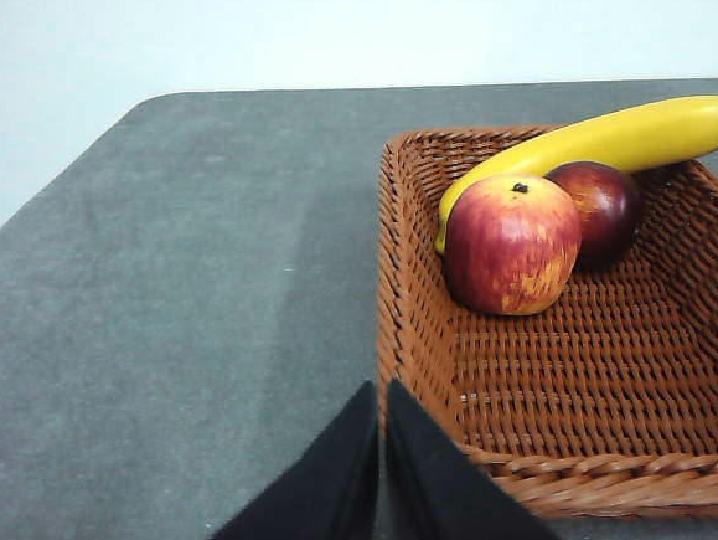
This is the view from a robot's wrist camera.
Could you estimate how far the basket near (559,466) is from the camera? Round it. The camera is 17 cm from the basket near (559,466).
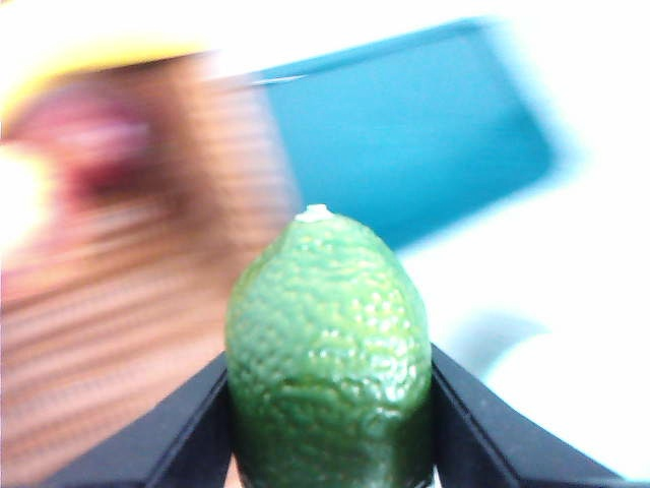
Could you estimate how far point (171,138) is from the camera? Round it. The camera is 28 cm from point (171,138).
